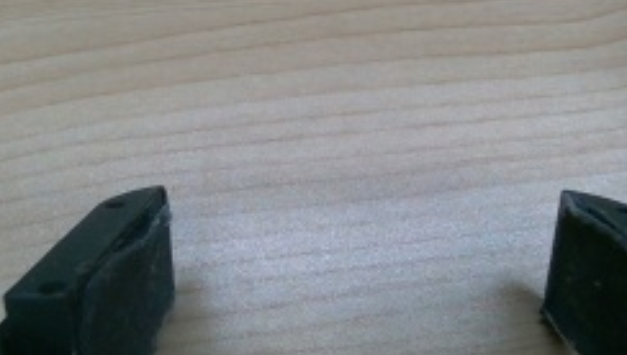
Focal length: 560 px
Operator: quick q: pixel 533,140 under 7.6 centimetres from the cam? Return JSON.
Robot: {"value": false}
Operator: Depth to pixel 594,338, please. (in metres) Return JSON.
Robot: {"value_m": 0.079}
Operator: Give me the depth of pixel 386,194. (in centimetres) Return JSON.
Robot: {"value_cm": 11.8}
